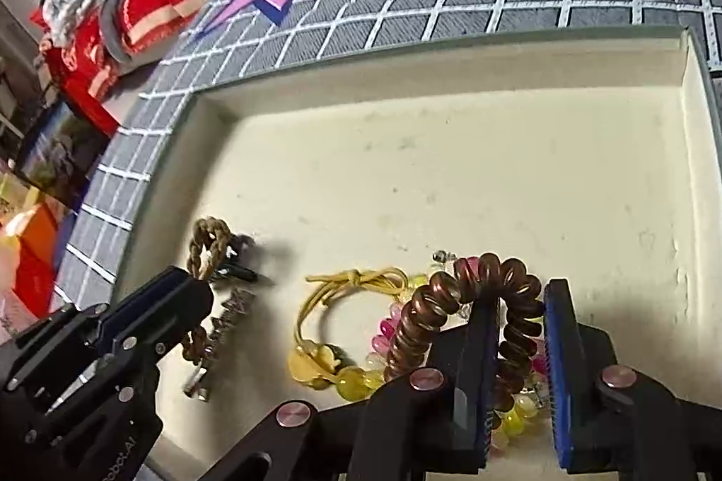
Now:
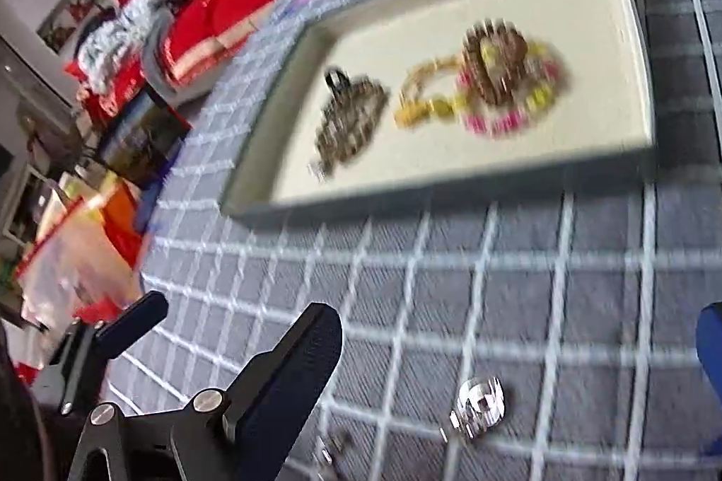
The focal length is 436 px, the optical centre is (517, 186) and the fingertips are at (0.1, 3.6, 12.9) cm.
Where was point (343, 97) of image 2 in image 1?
[222, 279]
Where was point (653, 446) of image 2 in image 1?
out of view
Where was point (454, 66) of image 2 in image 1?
[382, 291]
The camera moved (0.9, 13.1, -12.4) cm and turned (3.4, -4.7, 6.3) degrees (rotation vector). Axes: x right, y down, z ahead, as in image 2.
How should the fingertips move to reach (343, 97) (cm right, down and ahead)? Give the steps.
In image 1: (222, 279)
Lens distortion: too large to triangulate
Depth by eye ≈ 29.8 cm
Right of the camera ≈ -12.8 cm
Down from the camera ≈ -6.5 cm
From the fingertips = (right, down, depth) − fingertips = (-12.8, -6.5, 29.8) − (0.1, 3.6, 12.9) = (-12.9, -10.1, 16.9) cm
Between the fingers? no
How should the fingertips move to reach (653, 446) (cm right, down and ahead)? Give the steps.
In image 1: out of view, so can't triangulate
Depth by eye ≈ 14.2 cm
Right of the camera ≈ 5.3 cm
Down from the camera ≈ 10.1 cm
From the fingertips = (right, down, depth) − fingertips = (5.3, 10.1, 14.2) − (0.1, 3.6, 12.9) = (5.2, 6.5, 1.3) cm
Between the fingers? no
